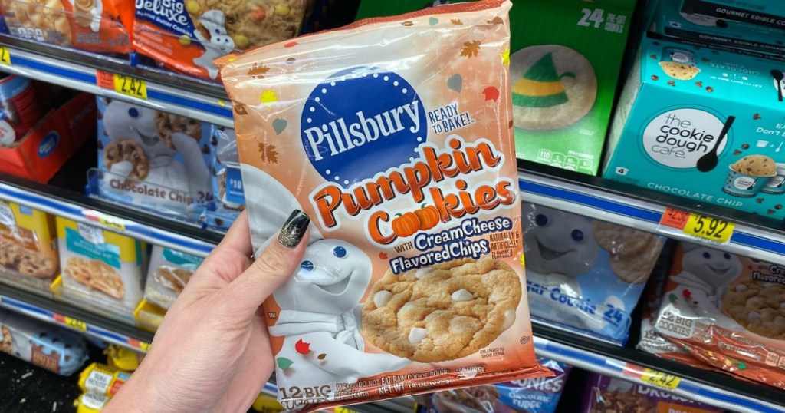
Input: How much further away from here is the surface at (32, 293) than the blue cookie dough package near (586, 272), in inches?
Output: ~9.9 inches
Input: ok so the cookie dough box near (100, 269) and the surface at (694, 132), which one is further away from the camera in this shot
Output: the cookie dough box near (100, 269)
Input: What's the camera's distance to the yellow price tag near (709, 228), in inches?
Output: ~31.9 inches
